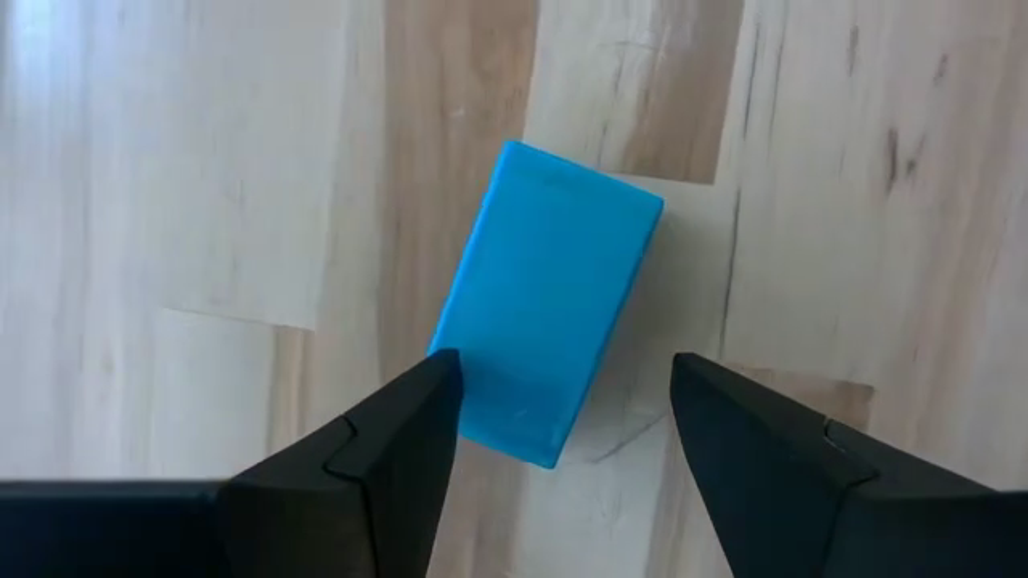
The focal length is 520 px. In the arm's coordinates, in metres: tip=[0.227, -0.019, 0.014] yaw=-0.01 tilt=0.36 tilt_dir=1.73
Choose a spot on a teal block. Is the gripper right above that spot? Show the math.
Teal block: pixel (546, 304)
Where the gripper would land: (565, 384)
Gap right in the picture: about -0.003 m
Gap up in the picture: about 0.017 m
Picture right, in the arm's axes = (cos(yaw), sin(yaw)) = (cos(-0.01), sin(-0.01)) = (1.000, -0.010)
Picture up, in the arm's axes = (-sin(yaw), cos(yaw)) = (0.010, 1.000)
Move = gap right * picture right + gap up * picture up = -0.003 * (1.000, -0.010) + 0.017 * (0.010, 1.000) = (-0.003, 0.017) m
Goal = tip + move = (0.227, -0.019) + (-0.003, 0.017) = (0.224, -0.002) m
Length of the move = sqrt((-0.003)^2 + 0.017^2) = 0.017 m
Lined up (within 0.02 m)? 0.017 < 0.02, so yes
